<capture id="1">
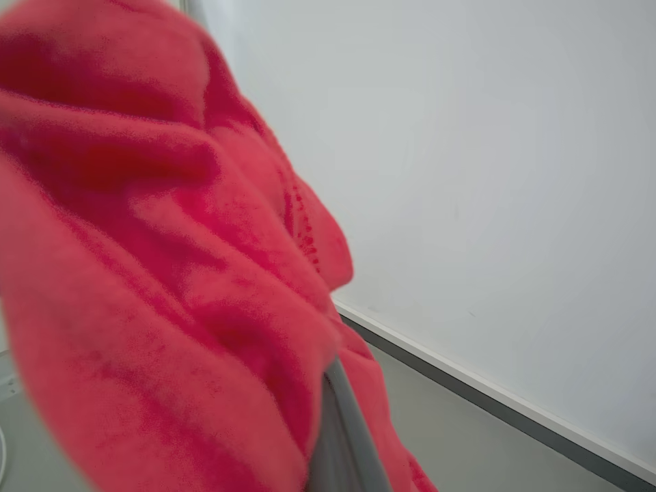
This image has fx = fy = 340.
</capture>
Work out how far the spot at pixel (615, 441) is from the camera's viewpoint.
It's 21.5 inches away.
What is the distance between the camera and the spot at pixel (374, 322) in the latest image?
It's roughly 31.8 inches from the lens.
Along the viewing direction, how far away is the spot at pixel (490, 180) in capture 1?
Around 22.0 inches.
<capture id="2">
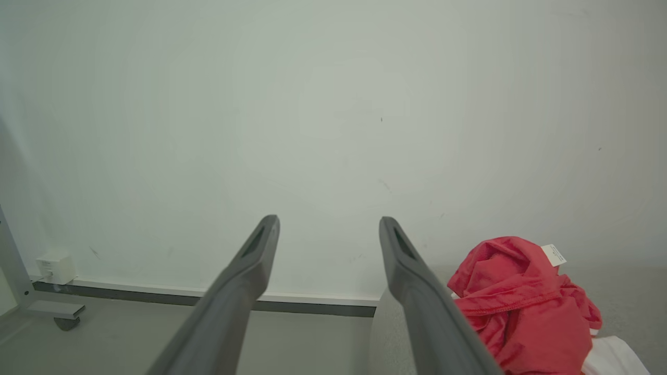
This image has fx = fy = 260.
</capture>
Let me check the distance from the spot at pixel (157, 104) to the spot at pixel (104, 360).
Estimated: 26.2 inches.
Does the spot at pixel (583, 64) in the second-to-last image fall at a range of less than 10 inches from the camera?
no
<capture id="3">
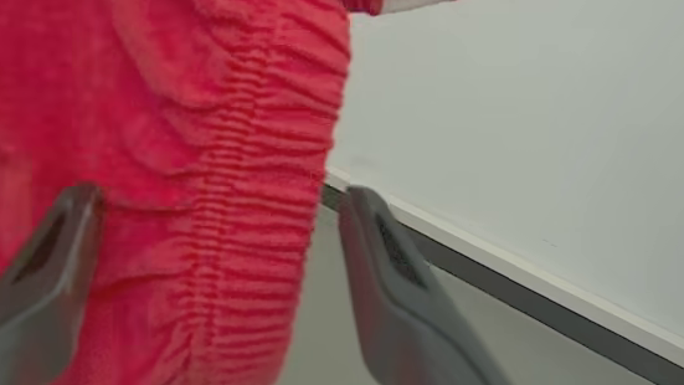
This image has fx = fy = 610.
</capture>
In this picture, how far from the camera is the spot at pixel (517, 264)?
The depth is 29.6 inches.
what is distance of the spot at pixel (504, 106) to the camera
Estimated at 26.6 inches.
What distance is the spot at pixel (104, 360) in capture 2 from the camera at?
Maybe 24.4 inches.
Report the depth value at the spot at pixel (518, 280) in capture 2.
That's 9.9 inches.
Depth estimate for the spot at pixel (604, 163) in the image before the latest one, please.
Maybe 23.6 inches.
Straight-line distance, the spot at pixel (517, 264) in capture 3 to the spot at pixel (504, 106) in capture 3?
roughly 7.6 inches
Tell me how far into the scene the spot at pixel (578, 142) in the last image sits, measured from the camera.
25.6 inches.
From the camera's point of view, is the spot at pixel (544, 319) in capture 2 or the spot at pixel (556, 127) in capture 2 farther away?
The spot at pixel (556, 127) in capture 2 is the more distant one.
